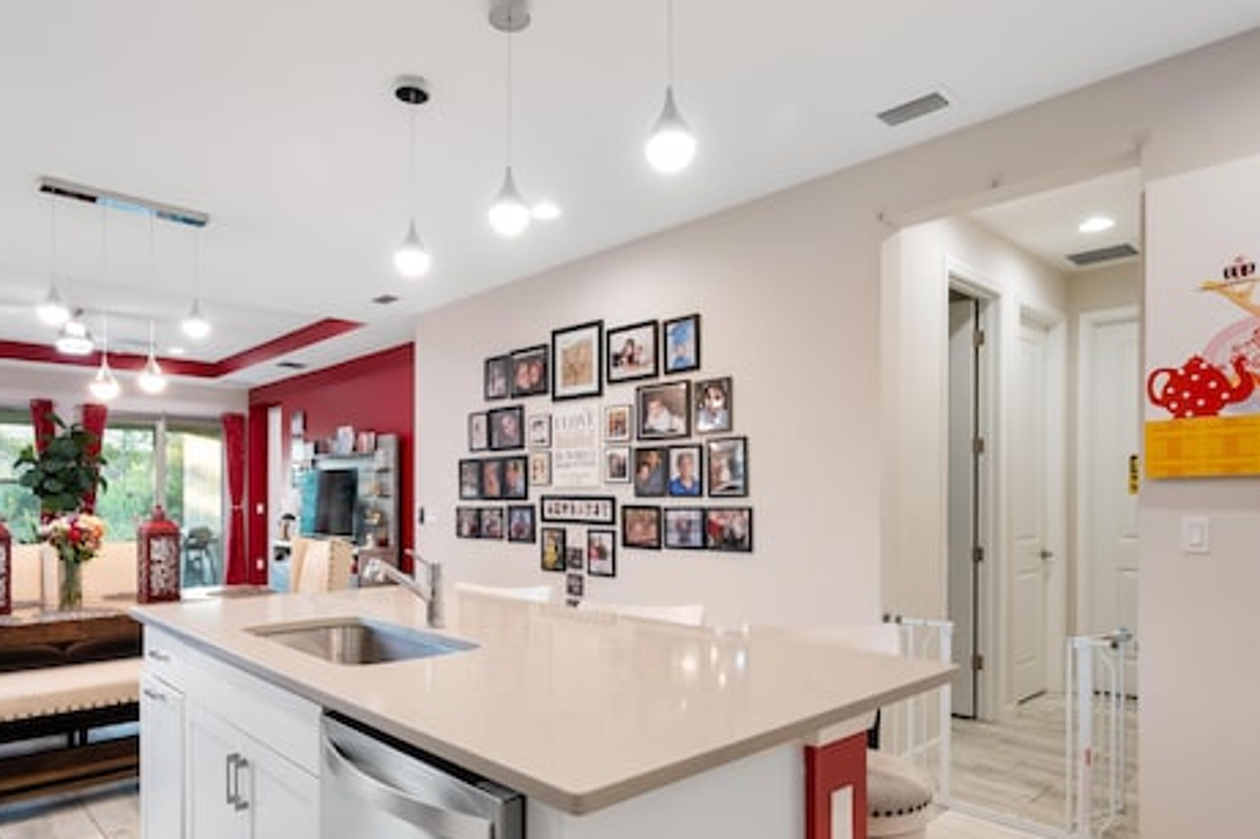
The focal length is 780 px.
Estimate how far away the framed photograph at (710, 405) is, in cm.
380.9
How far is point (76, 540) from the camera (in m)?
3.434
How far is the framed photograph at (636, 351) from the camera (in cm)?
418.0
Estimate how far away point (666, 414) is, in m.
4.035
